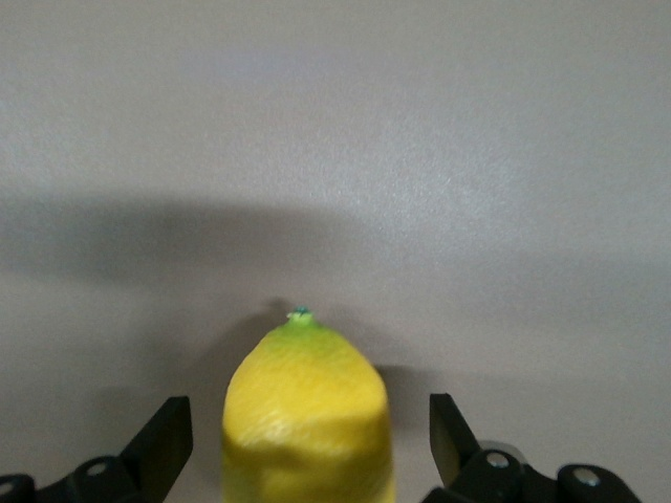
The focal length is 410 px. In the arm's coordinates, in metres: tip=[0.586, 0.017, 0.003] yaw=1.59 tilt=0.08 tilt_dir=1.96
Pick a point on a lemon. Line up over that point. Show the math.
Lemon: at (305, 413)
Spot straight below the gripper: (311, 400)
Error right in the image ≈ -0.002 m
Error up in the image ≈ 0.019 m (as if seen from straight overhead; perspective puts the point's pixel below the landing spot)
Image right, in the arm's axes = (cos(yaw), sin(yaw)) = (cos(1.59), sin(1.59)) = (-0.019, 1.000)
Image up, in the arm's axes = (-sin(yaw), cos(yaw)) = (-1.000, -0.019)
Move = error right * image right + error up * image up = -0.002 * (-0.019, 1.000) + 0.019 * (-1.000, -0.019) = (-0.019, -0.002) m
Target = tip + move = (0.586, 0.017) + (-0.019, -0.002) = (0.567, 0.015) m
Length of the move = sqrt((-0.019)^2 + (-0.002)^2) = 0.019 m
Lined up before the move (within 0.02 m)? 0.019 < 0.02, so yes
